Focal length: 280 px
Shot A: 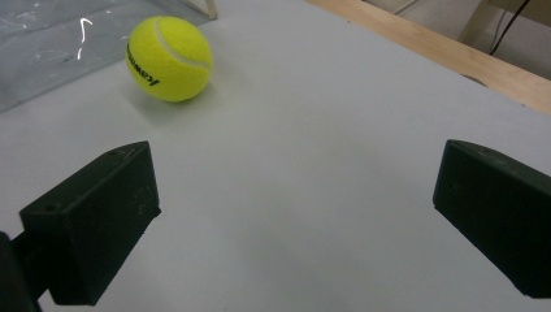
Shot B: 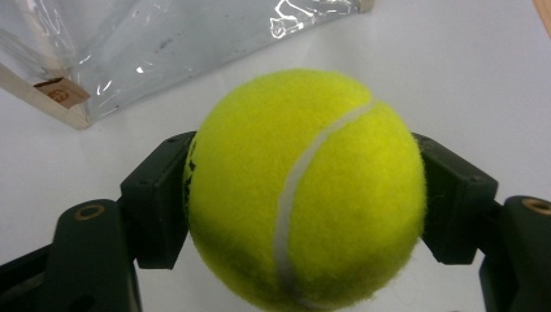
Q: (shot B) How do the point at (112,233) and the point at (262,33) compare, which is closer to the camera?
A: the point at (112,233)
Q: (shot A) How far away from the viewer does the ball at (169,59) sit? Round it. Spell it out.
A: twenty centimetres
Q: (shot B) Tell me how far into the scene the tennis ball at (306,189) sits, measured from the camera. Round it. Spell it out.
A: six centimetres
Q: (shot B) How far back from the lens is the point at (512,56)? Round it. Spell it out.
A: twenty-one centimetres
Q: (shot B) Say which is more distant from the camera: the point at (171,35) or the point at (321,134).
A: the point at (171,35)
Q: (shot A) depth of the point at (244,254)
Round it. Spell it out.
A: seventeen centimetres
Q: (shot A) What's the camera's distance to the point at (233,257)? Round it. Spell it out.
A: seventeen centimetres
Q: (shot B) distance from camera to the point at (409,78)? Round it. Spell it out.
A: twenty-one centimetres
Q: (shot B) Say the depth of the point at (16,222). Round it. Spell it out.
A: twenty-three centimetres
